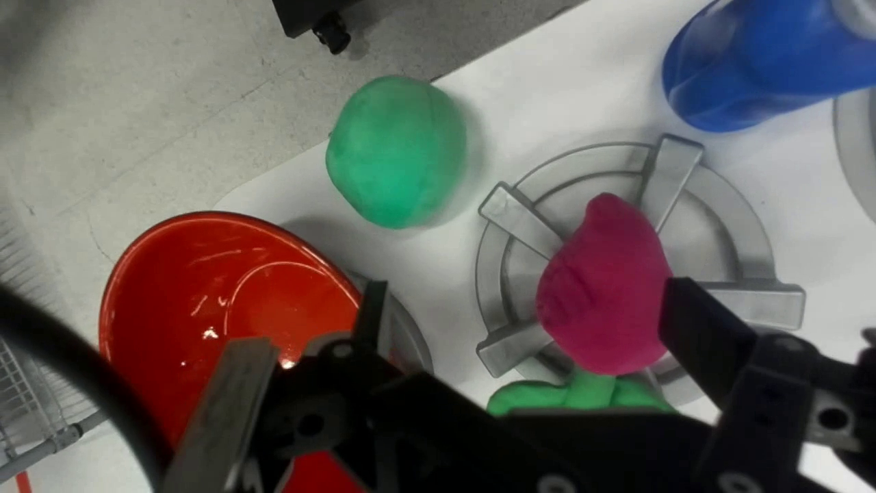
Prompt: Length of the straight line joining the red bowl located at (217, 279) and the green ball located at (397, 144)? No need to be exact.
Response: 14 cm

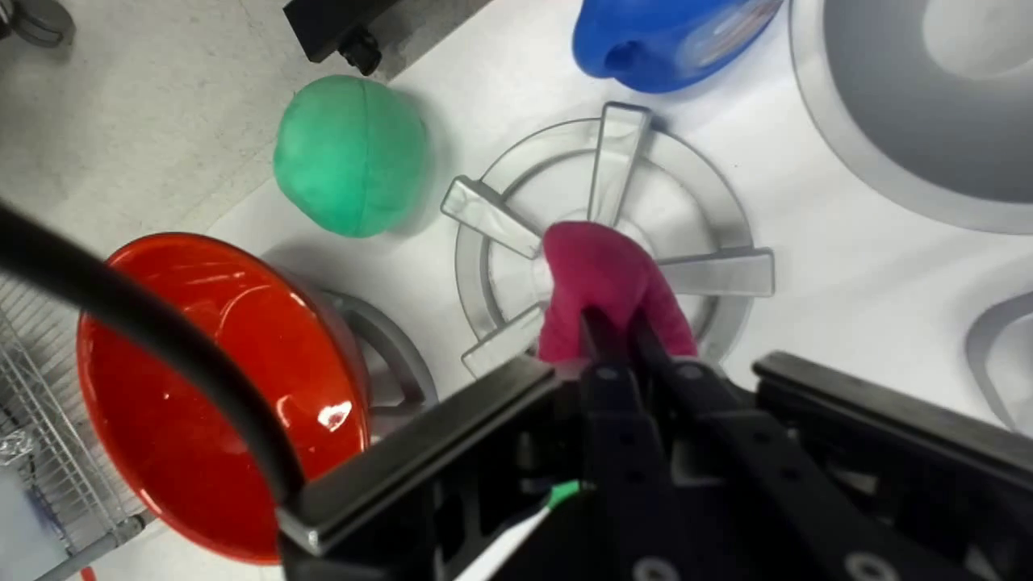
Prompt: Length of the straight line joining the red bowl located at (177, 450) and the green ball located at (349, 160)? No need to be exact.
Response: 19 cm

